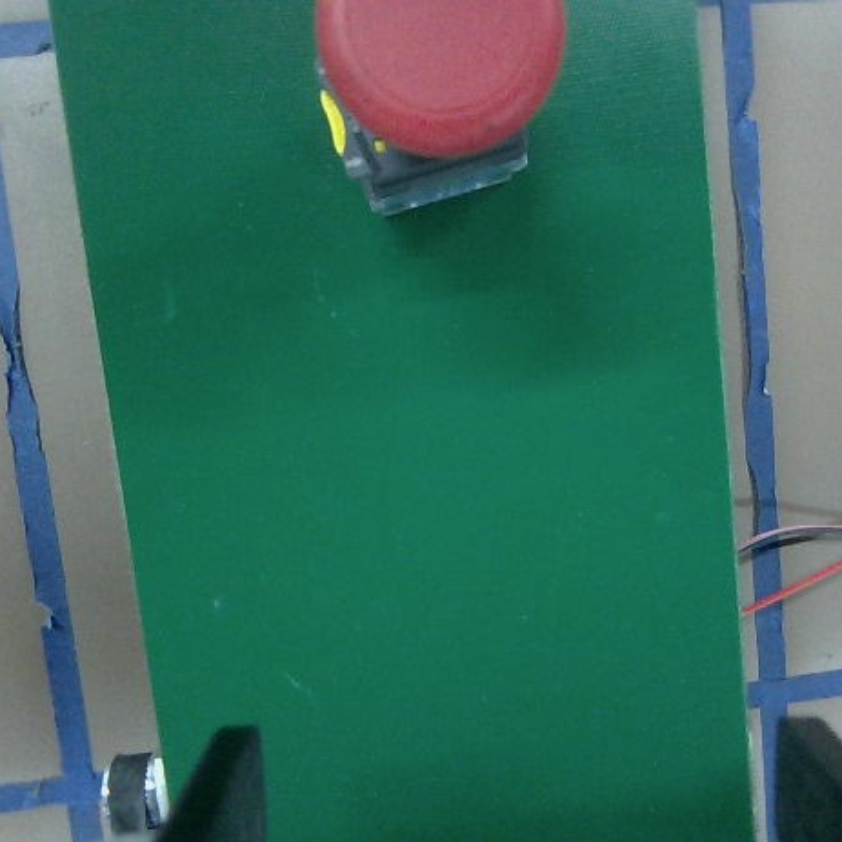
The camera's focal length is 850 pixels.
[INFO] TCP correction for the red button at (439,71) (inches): left: 0.5 and up: 4.7
